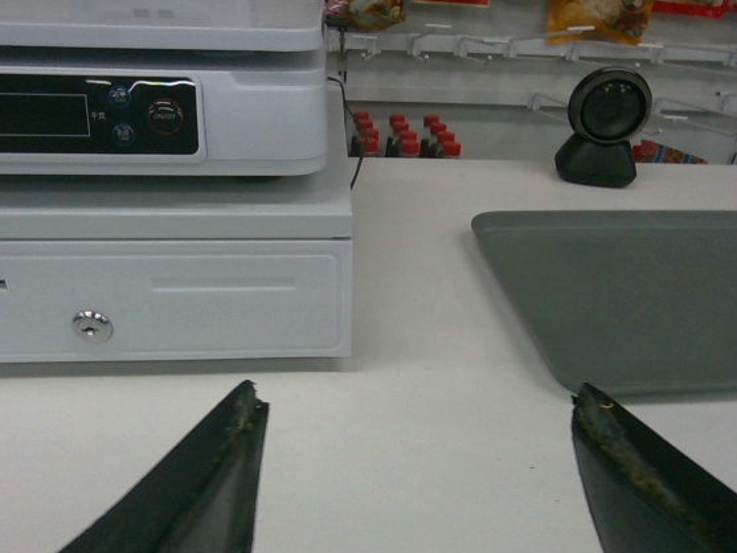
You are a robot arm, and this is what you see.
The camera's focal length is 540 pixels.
**Question:** distance from camera to pixel column 81, row 209?
**Answer:** 27.5 centimeters

**Question:** need distance pixel column 556, row 60 to pixel column 660, row 50
**Answer:** 20.7 centimeters

**Question:** How do pixel column 660, row 50 and pixel column 466, row 233 compare, which is closer to the camera?
**Answer:** pixel column 466, row 233

**Question:** Checking: how far is pixel column 439, row 90 from pixel column 101, row 373?
**Answer:** 95.9 centimeters

**Question:** If I drew a straight line from pixel column 207, row 451 to pixel column 466, row 233, how long would it be?
**Answer:** 47.7 centimeters

**Question:** Give the depth of pixel column 439, row 90 relative to the camera.
**Answer:** 111.6 centimeters

